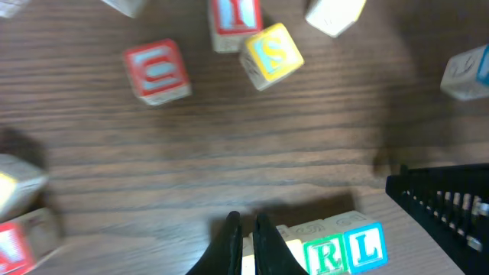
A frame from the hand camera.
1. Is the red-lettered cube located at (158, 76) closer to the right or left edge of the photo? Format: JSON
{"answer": "left"}
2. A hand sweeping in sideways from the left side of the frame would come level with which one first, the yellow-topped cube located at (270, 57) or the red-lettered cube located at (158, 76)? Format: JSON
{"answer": "the red-lettered cube"}
